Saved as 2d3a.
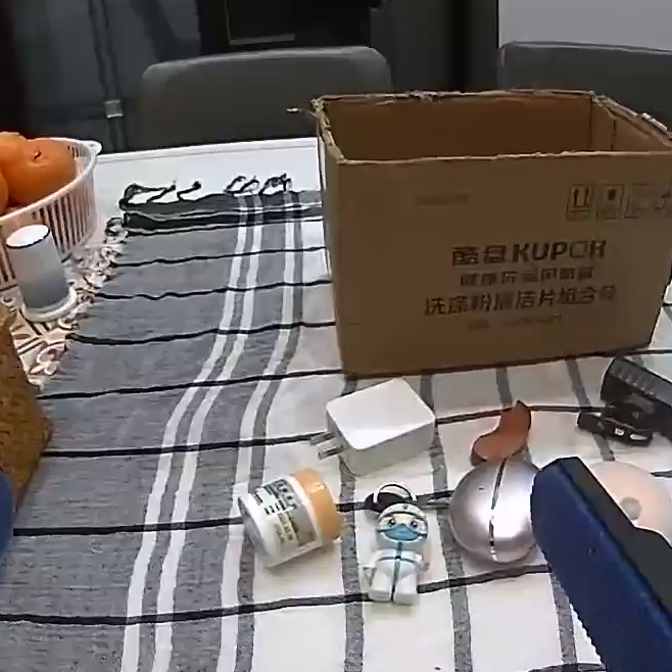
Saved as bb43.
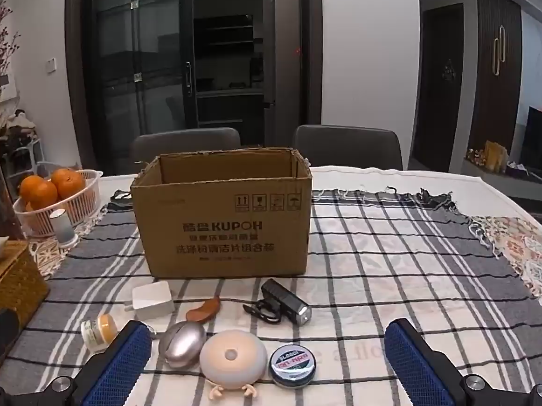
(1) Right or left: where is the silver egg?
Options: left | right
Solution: left
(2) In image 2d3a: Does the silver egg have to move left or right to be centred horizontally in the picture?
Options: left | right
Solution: left
